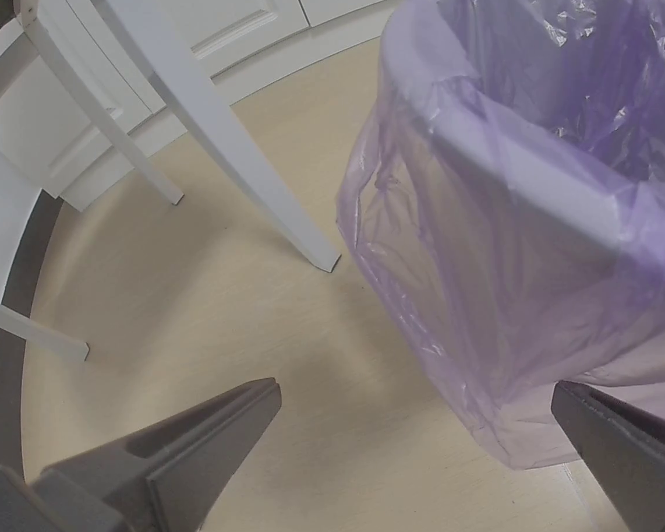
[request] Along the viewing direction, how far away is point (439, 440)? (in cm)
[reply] 22.9 centimeters
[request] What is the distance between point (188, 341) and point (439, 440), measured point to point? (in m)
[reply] 0.319 meters
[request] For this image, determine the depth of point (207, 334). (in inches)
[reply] 14.8 inches
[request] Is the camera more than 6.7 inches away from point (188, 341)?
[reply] Yes
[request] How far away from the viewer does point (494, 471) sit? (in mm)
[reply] 199 millimeters
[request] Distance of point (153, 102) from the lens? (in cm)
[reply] 59.7 centimeters
